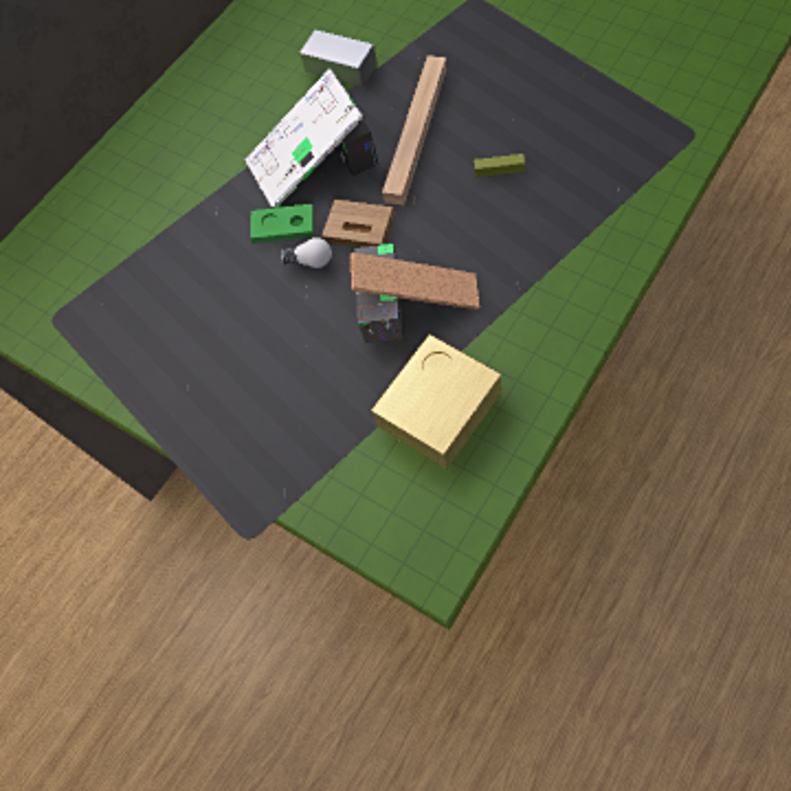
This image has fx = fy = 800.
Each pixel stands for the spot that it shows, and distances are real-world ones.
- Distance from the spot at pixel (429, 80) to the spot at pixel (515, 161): 15.7 cm
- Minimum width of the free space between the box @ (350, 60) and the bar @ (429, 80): 6.3 cm
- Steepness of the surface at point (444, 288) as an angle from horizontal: 27°
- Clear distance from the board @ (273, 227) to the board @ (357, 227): 1.3 cm
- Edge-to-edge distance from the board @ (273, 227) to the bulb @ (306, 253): 1.9 cm
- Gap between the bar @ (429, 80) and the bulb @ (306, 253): 8.4 cm
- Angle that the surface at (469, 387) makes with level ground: 0°
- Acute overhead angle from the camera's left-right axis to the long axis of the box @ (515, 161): 3°
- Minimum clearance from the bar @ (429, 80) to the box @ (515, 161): 6.5 cm
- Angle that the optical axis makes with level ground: 63°
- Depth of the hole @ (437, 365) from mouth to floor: 0.4 cm
